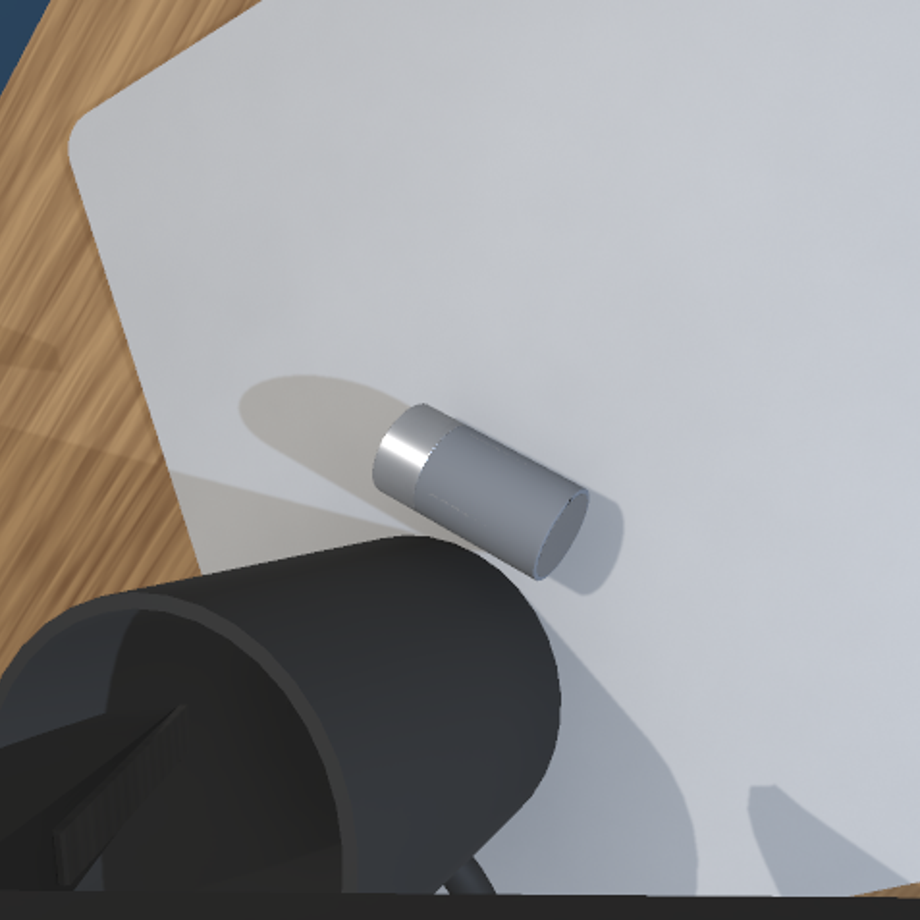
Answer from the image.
1. The mug sideways from the fingers: how far? Report lengths in cm. Number only. Count right as positive.
-4.0
2. Distance from the jaw tips to the battery along the approach axis? Report lengths in cm. Number only.
11.4
3. which direction should the robot hand go, and how much, to face the battery straight on
Report lengths in cm. Number only. Count right and down as positive.
-2.7, -0.6
